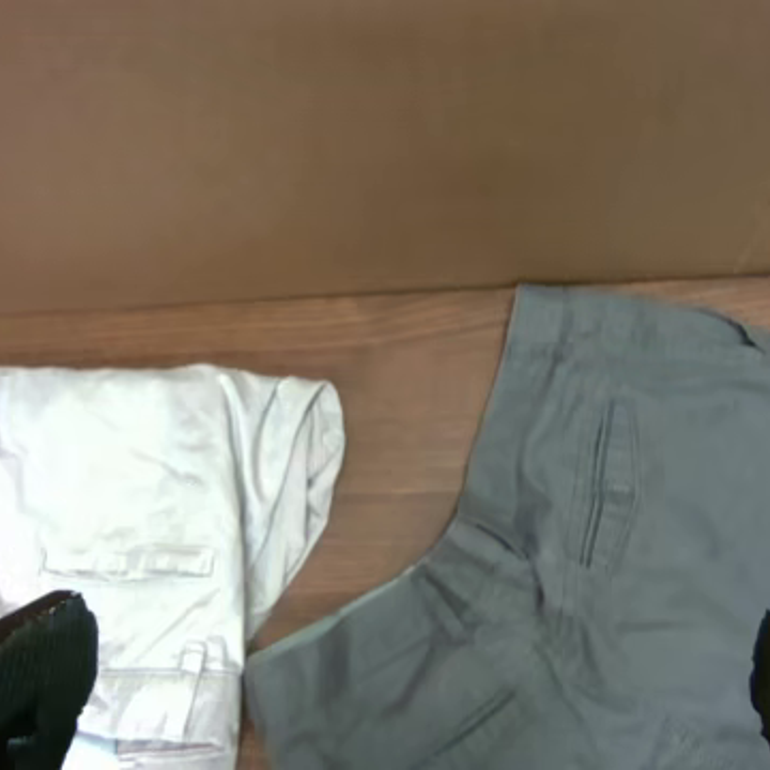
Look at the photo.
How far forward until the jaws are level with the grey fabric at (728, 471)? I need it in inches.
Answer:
The grey fabric at (728, 471) is 13.4 inches ahead.
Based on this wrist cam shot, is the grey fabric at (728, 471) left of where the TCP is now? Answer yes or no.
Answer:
No
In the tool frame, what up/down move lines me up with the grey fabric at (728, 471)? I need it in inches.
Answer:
It's 7.7 inches down in the gripper's frame.
